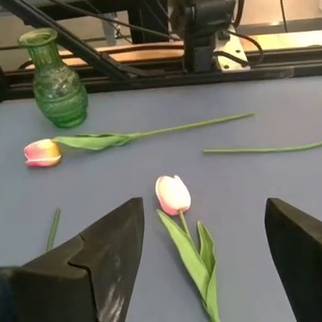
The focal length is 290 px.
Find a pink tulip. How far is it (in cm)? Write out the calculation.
Pixel: (174, 194)
Opposite edges: (165, 175), (180, 213)
Size in the image = √((180 − 165)² + (213 − 175)²) = 41 px
Real size ≈ 4.7 cm
Distance = focal length × real size ÷ size in the image = 290 × 4.7 ÷ 41 = 33.2 cm
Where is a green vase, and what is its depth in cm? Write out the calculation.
Pixel: (56, 79)
Opposite edges: (33, 88), (70, 69)
Size in the image = √((70 − 33)² + (88 − 69)²) = 42 px
Real size ≈ 5.8 cm
Distance = focal length × real size ÷ size in the image = 290 × 5.8 ÷ 42 = 40.0 cm
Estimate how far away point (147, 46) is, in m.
0.59
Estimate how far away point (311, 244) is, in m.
0.07
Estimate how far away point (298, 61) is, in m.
0.52
